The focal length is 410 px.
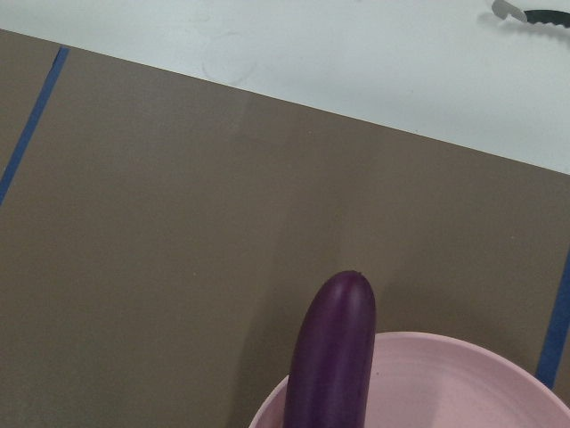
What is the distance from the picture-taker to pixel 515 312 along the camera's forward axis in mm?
247

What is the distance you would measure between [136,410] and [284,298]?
126 mm

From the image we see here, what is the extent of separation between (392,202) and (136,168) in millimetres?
191

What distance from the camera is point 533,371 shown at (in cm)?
23.9

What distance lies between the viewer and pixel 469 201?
10.40 inches

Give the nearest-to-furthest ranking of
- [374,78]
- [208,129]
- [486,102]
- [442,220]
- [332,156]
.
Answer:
1. [442,220]
2. [332,156]
3. [208,129]
4. [486,102]
5. [374,78]

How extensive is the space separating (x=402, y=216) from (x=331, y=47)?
226mm

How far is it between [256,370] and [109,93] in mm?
243

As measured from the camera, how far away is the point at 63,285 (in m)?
0.307

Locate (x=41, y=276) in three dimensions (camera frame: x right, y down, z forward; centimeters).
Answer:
(-18.4, 4.6, 31.2)

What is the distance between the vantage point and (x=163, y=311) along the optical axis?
28.9 cm

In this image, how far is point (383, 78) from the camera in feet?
1.312

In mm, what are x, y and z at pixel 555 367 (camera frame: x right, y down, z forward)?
(156, 88, 237)

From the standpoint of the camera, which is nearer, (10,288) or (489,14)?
(10,288)

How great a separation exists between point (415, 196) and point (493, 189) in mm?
48

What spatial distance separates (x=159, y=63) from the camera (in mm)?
453

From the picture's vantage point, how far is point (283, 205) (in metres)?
0.287

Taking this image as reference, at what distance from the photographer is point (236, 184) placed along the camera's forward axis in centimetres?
29.7

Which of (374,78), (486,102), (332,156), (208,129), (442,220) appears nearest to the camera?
(442,220)

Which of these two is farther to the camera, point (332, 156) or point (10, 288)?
point (10, 288)

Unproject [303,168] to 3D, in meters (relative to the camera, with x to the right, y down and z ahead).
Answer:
(0.013, -0.033, 0.290)

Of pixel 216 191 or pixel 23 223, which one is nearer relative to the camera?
pixel 216 191

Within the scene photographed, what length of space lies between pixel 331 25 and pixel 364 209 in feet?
0.786
